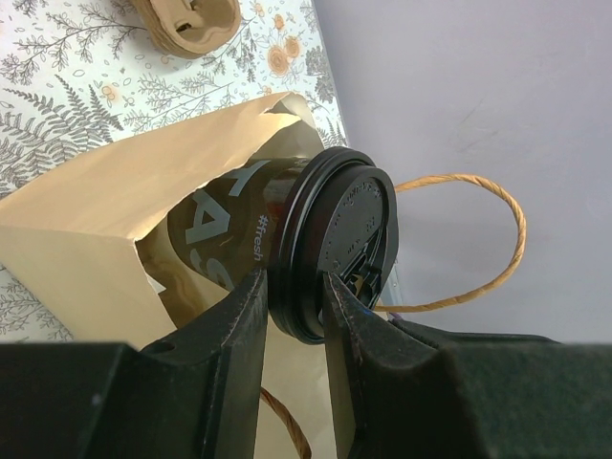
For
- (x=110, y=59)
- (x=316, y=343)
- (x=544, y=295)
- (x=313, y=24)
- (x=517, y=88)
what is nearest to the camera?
(x=316, y=343)

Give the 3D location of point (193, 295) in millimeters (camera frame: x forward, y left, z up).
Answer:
(406, 114, -68)

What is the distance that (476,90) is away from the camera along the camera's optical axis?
1.769 feet

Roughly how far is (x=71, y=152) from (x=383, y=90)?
47.7 cm

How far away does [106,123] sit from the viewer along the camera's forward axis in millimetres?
371

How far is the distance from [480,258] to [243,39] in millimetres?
532

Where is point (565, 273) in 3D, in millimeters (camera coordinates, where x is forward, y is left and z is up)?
(586, -422, -63)

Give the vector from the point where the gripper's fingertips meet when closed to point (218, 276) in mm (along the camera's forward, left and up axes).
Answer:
(33, 38, -3)

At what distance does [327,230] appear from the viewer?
0.451 feet

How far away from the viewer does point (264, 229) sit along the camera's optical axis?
15.0 centimetres

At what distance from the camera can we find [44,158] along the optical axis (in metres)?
0.333

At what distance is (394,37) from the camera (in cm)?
57.2

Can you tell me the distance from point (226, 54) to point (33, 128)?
0.791 feet

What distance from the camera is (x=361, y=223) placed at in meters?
0.164

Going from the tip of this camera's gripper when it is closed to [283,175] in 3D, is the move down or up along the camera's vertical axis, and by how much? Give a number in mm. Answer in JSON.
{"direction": "up", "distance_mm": 42}

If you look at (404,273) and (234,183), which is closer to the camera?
(234,183)

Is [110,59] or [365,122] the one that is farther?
[365,122]

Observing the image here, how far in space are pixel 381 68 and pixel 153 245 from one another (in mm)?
459

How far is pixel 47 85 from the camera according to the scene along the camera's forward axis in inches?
13.08

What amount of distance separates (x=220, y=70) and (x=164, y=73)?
3.04 inches

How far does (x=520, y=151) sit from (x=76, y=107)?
0.567 meters

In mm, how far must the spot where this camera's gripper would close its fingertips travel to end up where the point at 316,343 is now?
35

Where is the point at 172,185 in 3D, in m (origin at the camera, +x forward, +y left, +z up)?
(0.158, 0.053, 0.020)

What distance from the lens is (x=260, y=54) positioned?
1.677ft

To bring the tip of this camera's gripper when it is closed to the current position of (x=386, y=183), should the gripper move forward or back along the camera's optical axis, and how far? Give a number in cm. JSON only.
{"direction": "forward", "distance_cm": 2.2}

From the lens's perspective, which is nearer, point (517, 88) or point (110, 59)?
point (110, 59)

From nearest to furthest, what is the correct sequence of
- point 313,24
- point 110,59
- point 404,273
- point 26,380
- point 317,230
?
point 26,380, point 317,230, point 110,59, point 313,24, point 404,273
